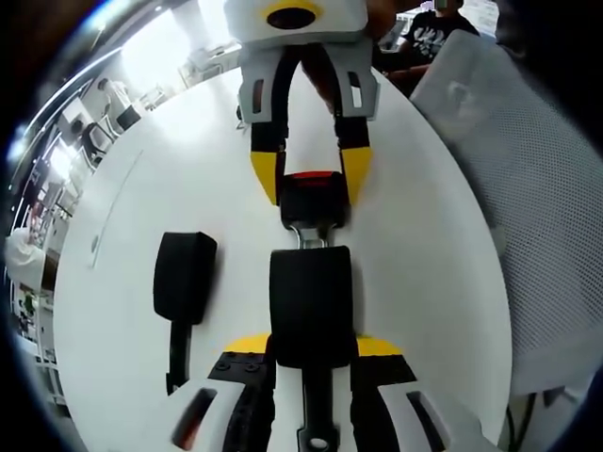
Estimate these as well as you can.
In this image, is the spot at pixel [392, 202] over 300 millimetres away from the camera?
No.
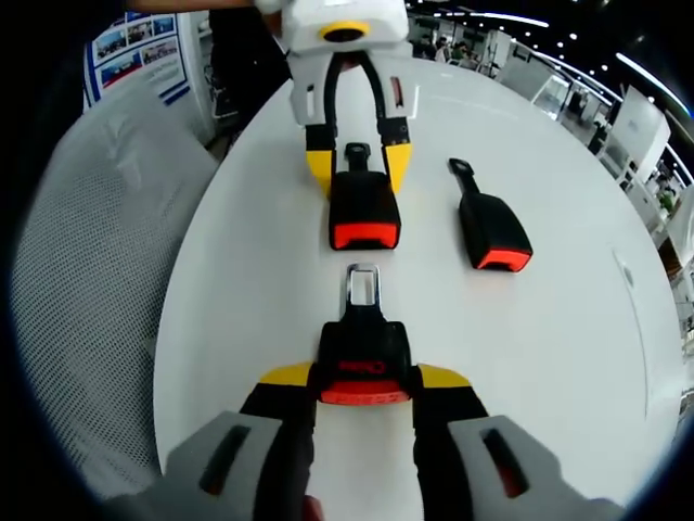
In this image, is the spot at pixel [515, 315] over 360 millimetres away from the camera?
No.
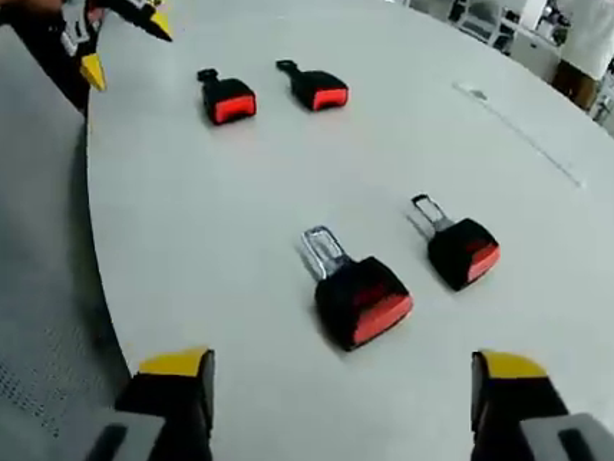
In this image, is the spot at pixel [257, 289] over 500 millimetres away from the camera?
No.
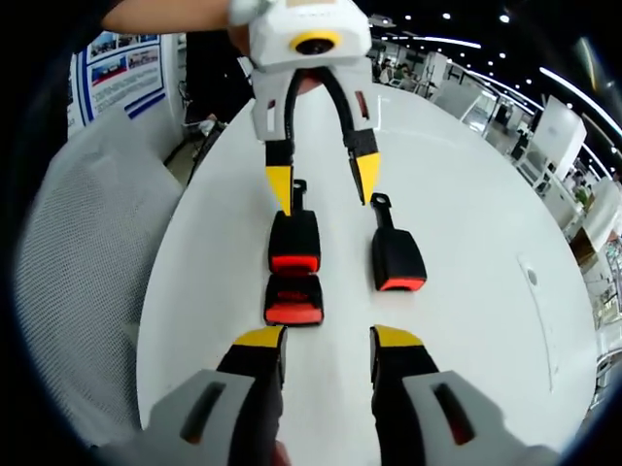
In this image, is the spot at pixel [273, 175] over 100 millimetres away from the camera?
Yes.
